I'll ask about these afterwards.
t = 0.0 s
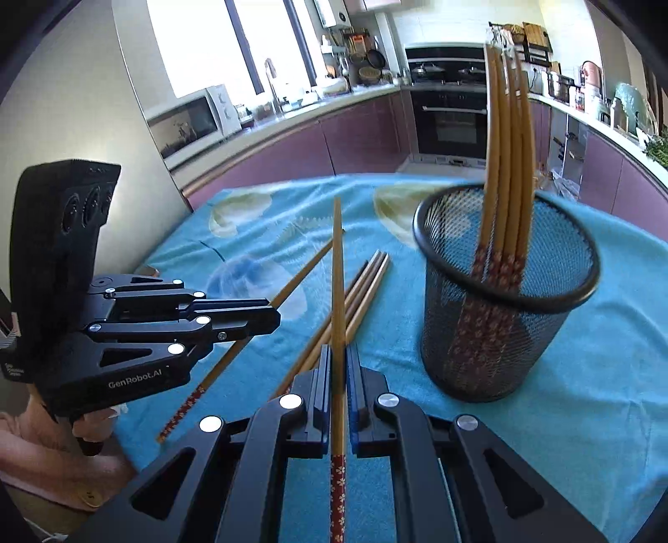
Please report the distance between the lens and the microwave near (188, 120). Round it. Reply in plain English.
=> The camera is 64 cm from the microwave near (188, 120).
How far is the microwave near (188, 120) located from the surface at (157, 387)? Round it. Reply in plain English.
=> My estimate is 95 cm.
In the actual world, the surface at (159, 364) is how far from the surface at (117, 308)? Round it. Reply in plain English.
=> Approximately 7 cm.
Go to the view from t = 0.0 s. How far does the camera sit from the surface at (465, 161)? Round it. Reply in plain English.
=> Maybe 188 cm.
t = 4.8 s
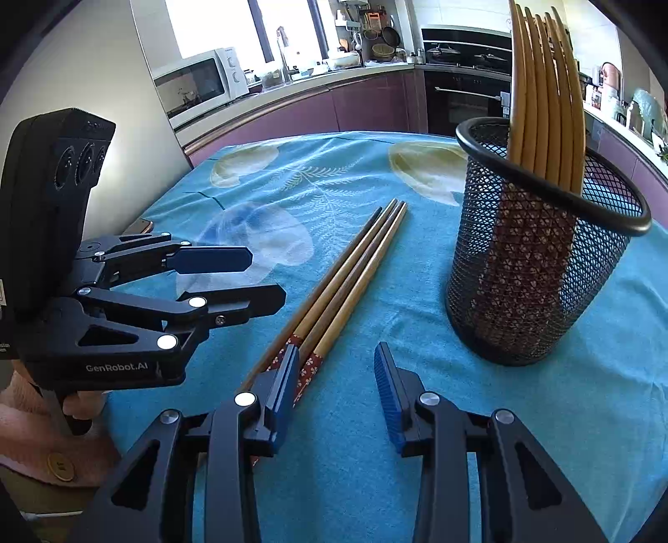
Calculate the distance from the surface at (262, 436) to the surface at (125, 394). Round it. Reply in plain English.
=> Around 15 cm, point to point.
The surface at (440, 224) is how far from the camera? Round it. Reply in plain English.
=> About 18 cm.
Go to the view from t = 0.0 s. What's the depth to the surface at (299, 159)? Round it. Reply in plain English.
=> The camera is 91 cm from the surface at (299, 159).
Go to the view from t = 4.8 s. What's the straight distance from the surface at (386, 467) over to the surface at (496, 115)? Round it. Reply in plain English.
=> About 240 cm.
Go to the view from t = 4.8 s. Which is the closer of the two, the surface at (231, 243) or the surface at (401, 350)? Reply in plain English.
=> Going with the surface at (401, 350).
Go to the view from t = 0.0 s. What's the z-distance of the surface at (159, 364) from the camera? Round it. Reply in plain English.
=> 8 cm or so.
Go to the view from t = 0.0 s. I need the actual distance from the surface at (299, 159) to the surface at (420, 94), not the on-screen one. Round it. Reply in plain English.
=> 159 cm or so.
